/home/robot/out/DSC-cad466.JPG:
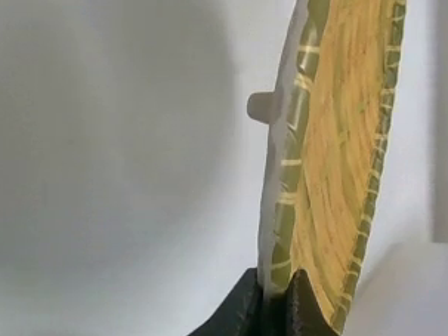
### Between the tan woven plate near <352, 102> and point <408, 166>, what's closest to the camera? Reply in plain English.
It looks like the tan woven plate near <352, 102> is nearer.

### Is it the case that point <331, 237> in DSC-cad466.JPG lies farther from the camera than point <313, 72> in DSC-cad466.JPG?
Yes.

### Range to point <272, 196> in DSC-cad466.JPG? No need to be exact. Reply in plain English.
Around 13 cm.

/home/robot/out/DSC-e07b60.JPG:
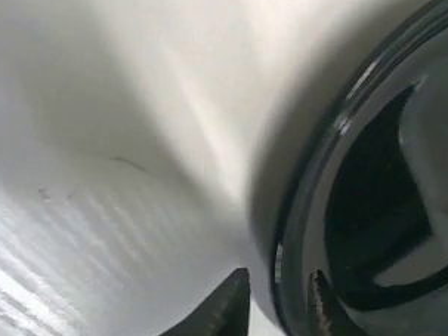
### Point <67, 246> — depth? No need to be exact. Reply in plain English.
Maybe 15 cm.

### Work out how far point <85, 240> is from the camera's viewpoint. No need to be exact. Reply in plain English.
Its depth is about 15 cm.

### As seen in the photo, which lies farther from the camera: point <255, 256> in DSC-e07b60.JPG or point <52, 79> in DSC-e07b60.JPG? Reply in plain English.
Point <255, 256> in DSC-e07b60.JPG is further away.

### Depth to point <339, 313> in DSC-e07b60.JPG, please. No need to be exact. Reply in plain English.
Point <339, 313> in DSC-e07b60.JPG sits about 11 cm away.

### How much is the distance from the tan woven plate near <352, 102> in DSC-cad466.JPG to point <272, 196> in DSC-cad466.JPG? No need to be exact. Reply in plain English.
About 9 cm, straight-line.

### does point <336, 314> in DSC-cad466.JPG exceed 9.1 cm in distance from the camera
Yes.

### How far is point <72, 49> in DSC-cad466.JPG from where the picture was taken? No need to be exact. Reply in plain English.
Depth: 26 cm.

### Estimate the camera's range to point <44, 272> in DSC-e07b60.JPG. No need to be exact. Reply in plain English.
Maybe 15 cm.

